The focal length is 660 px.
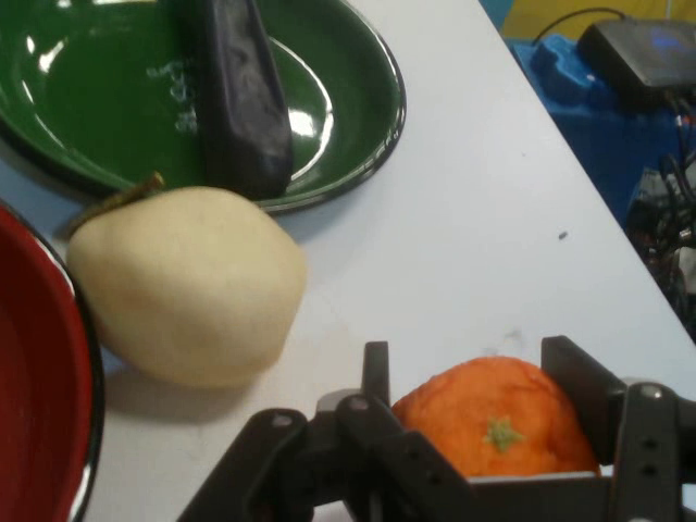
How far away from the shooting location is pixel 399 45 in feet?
1.518

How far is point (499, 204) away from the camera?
0.392 m

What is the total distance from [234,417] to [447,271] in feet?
0.460

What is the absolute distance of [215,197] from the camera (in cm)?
25.8

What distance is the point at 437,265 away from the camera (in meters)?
0.349

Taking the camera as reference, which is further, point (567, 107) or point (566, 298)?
point (567, 107)

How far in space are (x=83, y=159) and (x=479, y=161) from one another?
229 mm

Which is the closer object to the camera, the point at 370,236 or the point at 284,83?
the point at 370,236

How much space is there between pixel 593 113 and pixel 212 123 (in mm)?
752

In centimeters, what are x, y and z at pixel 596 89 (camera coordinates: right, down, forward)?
(34.2, -23.6, 91.8)

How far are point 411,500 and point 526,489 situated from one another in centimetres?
2.2

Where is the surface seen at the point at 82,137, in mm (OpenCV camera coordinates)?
(-132, -61, 328)

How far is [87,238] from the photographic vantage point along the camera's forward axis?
247 mm

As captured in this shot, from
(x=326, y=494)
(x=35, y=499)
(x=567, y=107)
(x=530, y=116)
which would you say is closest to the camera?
(x=326, y=494)

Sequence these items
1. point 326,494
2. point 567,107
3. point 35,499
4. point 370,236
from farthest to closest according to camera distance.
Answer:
point 567,107, point 370,236, point 35,499, point 326,494

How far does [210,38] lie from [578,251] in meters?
0.238

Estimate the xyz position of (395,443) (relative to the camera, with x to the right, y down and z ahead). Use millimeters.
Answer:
(8, 32, 115)

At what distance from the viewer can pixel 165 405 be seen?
0.263 metres

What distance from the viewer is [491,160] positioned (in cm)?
41.6

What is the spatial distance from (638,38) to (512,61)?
1.865ft

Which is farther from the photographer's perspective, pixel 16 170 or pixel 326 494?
pixel 16 170

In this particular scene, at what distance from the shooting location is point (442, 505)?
9.8 centimetres

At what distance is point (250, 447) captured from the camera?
12.4 centimetres
